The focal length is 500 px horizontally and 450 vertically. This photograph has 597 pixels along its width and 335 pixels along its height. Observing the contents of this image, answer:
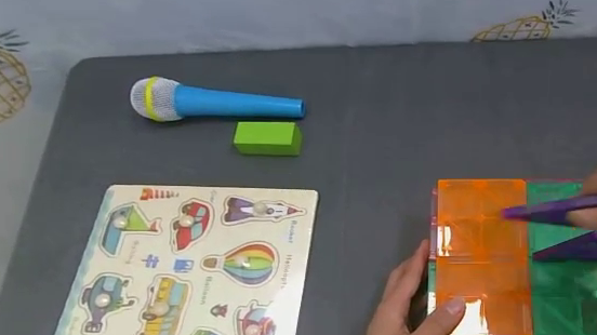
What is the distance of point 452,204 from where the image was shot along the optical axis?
403mm

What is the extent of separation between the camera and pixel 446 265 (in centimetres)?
38.5

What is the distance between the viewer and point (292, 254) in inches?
20.04

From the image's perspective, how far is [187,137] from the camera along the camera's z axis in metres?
0.614

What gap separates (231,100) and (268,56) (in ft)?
0.323

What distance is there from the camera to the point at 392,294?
396 millimetres

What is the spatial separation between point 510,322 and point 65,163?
20.02 inches

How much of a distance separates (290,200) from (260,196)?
3.4cm

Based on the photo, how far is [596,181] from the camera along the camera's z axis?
23.3 cm

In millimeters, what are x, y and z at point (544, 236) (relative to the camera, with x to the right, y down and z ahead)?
(197, 61, 370)

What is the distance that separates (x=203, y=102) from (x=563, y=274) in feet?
1.391

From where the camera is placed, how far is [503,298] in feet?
1.167

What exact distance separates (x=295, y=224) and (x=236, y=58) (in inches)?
10.19

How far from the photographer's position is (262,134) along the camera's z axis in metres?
0.561

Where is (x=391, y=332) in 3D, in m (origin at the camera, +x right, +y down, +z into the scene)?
(0.068, 0.141, 0.370)

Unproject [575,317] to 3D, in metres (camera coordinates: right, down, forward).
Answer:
(0.207, 0.127, 0.332)

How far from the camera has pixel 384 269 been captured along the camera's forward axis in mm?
480
